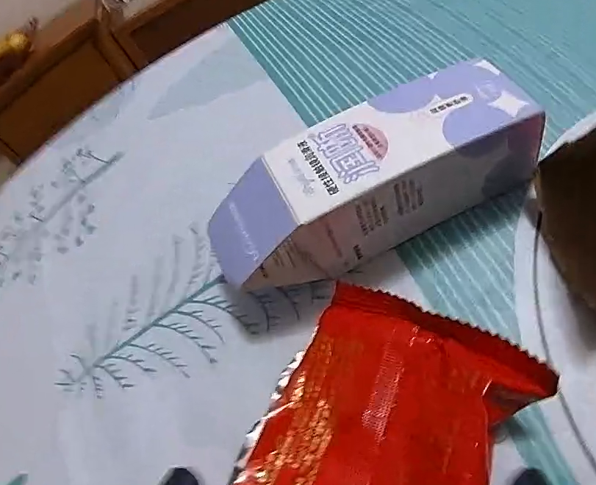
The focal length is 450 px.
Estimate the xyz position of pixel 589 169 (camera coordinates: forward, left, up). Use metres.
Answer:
(0.101, -0.075, 0.024)

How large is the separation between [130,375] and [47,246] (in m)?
0.103

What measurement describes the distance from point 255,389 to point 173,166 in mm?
115

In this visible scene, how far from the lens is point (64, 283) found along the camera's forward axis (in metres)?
0.192

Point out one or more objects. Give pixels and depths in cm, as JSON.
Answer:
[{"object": "table", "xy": [73, 313], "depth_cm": 17.9}, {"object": "purple-and-white carton", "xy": [374, 181], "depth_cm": 11.8}]

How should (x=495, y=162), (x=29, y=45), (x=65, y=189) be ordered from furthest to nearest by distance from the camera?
(x=29, y=45), (x=65, y=189), (x=495, y=162)

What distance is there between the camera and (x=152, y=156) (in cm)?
21.4

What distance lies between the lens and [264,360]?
0.451 ft

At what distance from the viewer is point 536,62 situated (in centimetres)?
17.3

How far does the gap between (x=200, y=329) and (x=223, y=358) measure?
15 mm

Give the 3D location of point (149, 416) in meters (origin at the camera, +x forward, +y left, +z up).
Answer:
(0.141, 0.052, -0.056)

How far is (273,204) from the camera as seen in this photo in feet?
0.422

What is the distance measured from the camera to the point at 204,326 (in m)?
0.152

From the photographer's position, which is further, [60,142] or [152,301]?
[60,142]

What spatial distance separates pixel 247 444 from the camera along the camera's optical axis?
12.1 cm

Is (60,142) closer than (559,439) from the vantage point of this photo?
No

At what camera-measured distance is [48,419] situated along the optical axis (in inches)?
6.16

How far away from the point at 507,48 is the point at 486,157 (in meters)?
0.100
